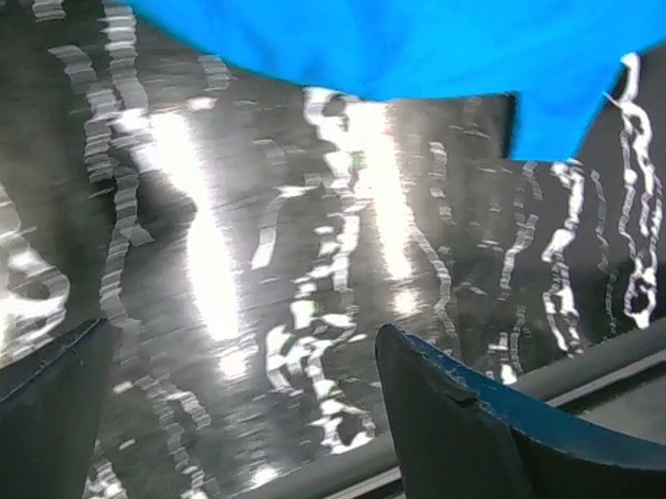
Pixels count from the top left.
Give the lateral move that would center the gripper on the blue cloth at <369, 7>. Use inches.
1.9 inches to the right, roughly.

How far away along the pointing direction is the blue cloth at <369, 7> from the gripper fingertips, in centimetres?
Roughly 14.5 centimetres ahead of the tips.

